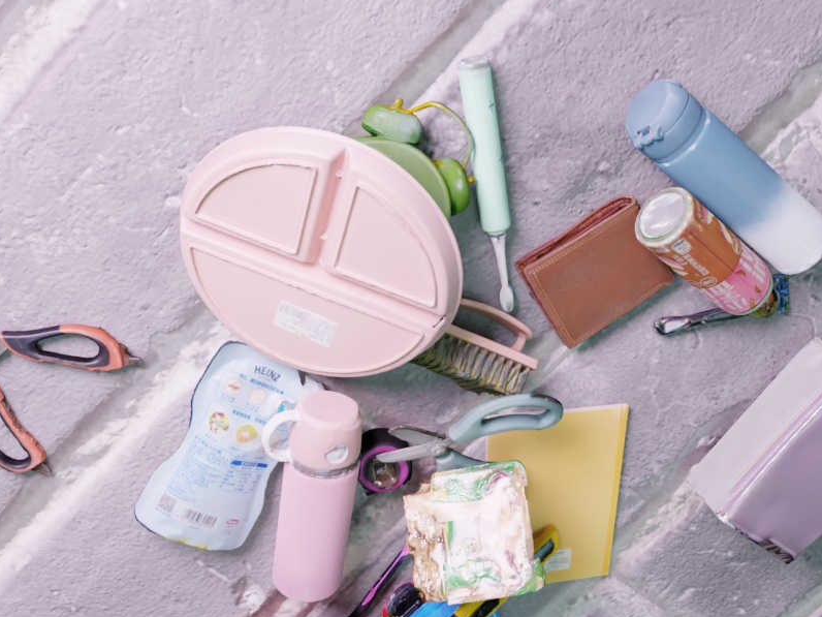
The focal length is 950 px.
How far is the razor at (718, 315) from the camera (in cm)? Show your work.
Opposite edges: (653, 323), (789, 296)
Real size across the line of sight ≈ 13.2 cm
Apparent size = √((789 - 653)² + (323 - 296)²) = 139 px
Depth = focal length × real size / apparent size = 950 × 13.2 / 139 = 90.2 cm
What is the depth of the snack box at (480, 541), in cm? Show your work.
Opposite edges: (461, 468), (479, 601)
Real size across the line of sight ≈ 12.4 cm
Apparent size = √((479 - 461)² + (601 - 468)²) = 134 px
Depth = focal length × real size / apparent size = 950 × 12.4 / 134 = 87.9 cm
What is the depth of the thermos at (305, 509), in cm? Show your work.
Opposite edges: (310, 391), (326, 598)
Real size across the line of sight ≈ 18.3 cm
Apparent size = √((326 - 310)² + (598 - 391)²) = 208 px
Depth = focal length × real size / apparent size = 950 × 18.3 / 208 = 83.6 cm
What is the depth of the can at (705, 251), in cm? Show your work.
Opposite edges: (650, 198), (773, 306)
Real size across the line of sight ≈ 14.5 cm
Apparent size = √((773 - 650)² + (306 - 198)²) = 164 px
Depth = focal length × real size / apparent size = 950 × 14.5 / 164 = 84.0 cm
